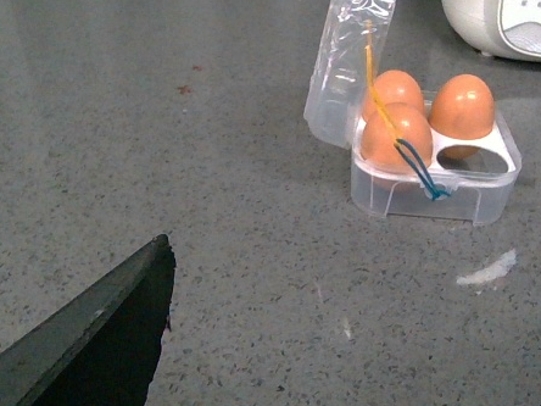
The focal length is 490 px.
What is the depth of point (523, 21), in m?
0.45
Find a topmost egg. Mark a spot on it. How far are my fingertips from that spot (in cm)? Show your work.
Where the fingertips would meet: pixel (370, 253), depth ≈ 10.2 cm
Topmost egg: pixel (463, 106), depth ≈ 29.8 cm
Ahead = object depth − fingertip depth = 29.8 − 10.2 = 19.6 cm
Right of the fingertips ≈ 7.4 cm
Down from the fingertips ≈ -4.9 cm
Straight-line distance = √(ahead² + right² + down²) = √(19.6² + 7.4² + (-4.9)²) = 21.5 cm
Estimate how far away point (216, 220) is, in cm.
27.8
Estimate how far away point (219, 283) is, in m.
0.24
